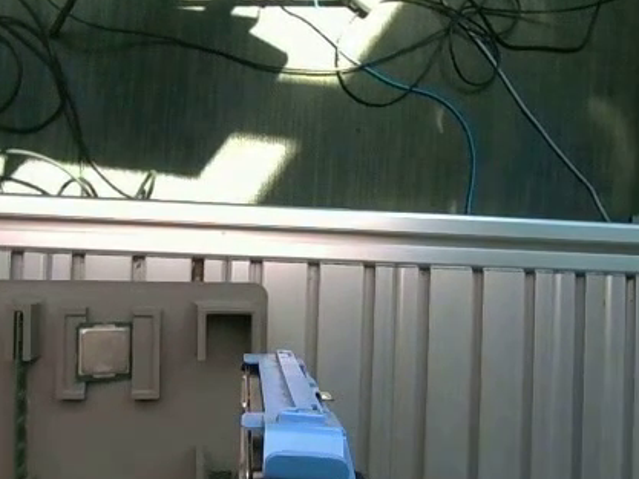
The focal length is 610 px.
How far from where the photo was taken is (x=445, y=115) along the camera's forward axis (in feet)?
4.444

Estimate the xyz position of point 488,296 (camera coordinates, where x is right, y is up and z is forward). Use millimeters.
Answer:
(120, -41, 448)

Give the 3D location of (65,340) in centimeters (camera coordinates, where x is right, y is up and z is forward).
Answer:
(-16.3, -6.5, 37.1)

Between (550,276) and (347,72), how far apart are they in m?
0.950

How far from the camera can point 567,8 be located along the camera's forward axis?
1.418 metres

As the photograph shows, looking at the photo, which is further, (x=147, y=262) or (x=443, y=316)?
(x=443, y=316)

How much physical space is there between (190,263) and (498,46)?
3.847ft

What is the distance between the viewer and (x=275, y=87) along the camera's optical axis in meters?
1.288

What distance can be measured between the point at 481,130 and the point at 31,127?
37.54 inches

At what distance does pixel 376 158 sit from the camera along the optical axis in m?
1.321

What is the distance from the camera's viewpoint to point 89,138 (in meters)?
1.208

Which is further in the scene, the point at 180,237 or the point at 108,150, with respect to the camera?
the point at 108,150

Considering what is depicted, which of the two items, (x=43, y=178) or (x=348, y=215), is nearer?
(x=348, y=215)

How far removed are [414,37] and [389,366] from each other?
107.2 cm

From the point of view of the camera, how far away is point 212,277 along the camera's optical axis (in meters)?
0.409

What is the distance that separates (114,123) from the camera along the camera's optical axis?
122.0cm

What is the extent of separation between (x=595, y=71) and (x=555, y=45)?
0.108 meters

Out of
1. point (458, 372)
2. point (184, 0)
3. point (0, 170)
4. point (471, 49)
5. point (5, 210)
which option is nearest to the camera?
point (5, 210)

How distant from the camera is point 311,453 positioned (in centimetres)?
12.5

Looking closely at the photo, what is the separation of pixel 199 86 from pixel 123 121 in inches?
6.90

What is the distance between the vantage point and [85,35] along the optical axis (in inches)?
48.05

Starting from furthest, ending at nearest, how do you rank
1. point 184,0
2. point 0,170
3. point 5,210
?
point 184,0 > point 0,170 > point 5,210

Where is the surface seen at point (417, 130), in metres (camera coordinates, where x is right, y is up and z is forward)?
(0.208, 0.233, 1.341)
